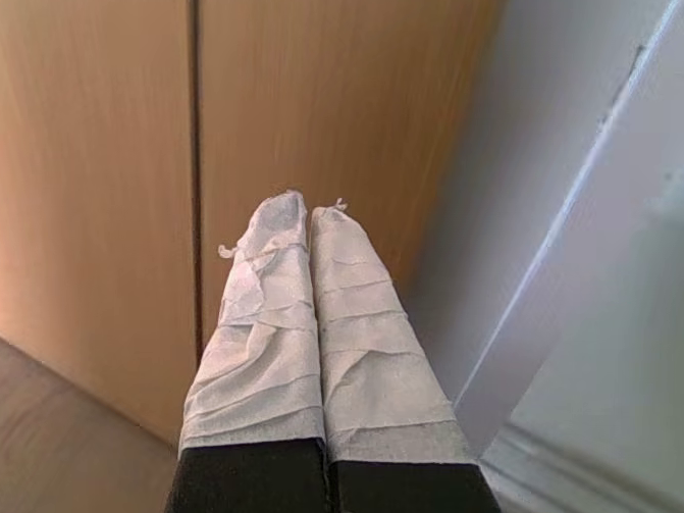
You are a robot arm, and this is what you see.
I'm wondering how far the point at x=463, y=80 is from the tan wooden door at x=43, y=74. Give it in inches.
approx. 11.9 in
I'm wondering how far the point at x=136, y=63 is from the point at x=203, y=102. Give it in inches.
approx. 2.0 in
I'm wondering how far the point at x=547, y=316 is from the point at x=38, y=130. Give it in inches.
approx. 17.3 in
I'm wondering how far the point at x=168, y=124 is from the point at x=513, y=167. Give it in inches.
approx. 9.4 in
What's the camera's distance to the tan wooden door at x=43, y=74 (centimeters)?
approx. 45.2 cm
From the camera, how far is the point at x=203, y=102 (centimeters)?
approx. 40.3 cm
